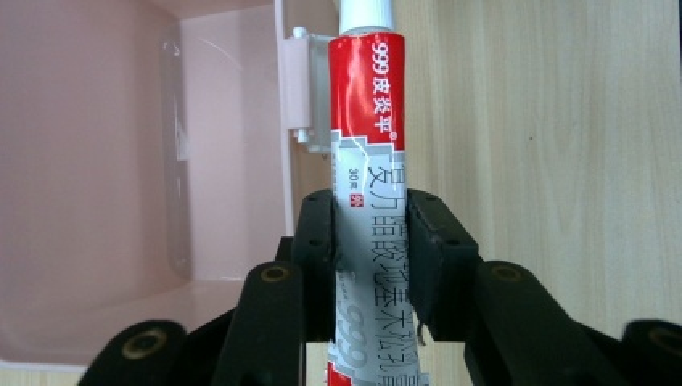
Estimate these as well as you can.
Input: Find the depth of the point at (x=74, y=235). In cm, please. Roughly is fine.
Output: roughly 20 cm
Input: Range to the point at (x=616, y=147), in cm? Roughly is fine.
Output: roughly 21 cm
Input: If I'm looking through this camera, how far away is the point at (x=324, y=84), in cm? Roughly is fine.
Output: roughly 13 cm
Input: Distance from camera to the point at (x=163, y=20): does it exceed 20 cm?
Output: yep
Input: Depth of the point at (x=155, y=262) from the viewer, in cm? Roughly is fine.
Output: roughly 26 cm
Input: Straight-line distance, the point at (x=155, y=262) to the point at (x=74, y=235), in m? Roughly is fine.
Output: roughly 0.06 m
